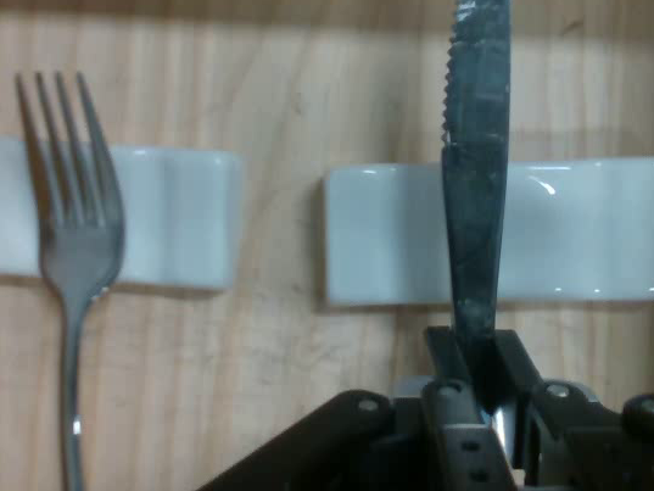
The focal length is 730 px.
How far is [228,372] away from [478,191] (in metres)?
0.12

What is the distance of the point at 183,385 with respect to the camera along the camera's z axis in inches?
9.86

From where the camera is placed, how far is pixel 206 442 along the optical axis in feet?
0.82

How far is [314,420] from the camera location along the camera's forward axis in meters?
0.13

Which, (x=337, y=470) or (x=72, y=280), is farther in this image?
(x=72, y=280)

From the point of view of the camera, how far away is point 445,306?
0.24 metres

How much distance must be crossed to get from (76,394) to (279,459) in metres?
0.16

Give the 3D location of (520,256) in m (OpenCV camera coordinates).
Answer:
(0.061, 0.003, 0.230)

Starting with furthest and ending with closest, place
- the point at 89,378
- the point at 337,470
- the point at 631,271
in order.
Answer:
the point at 89,378 → the point at 631,271 → the point at 337,470

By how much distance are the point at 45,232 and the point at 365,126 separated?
10.9 centimetres

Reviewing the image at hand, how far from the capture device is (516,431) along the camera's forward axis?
5.82 inches

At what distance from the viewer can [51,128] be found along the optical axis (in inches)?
9.91

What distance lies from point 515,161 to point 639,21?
62mm

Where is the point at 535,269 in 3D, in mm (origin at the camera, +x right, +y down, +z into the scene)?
(65, 8, 230)

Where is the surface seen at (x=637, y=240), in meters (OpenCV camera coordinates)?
(0.096, -0.002, 0.227)

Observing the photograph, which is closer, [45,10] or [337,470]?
[337,470]

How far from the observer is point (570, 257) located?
9.00 inches

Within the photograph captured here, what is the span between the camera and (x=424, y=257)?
23.1 centimetres

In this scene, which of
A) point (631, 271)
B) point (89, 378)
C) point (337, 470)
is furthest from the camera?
point (89, 378)

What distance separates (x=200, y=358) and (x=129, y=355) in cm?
2.4

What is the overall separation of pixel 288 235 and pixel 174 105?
0.196 ft

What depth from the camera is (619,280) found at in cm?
22.8
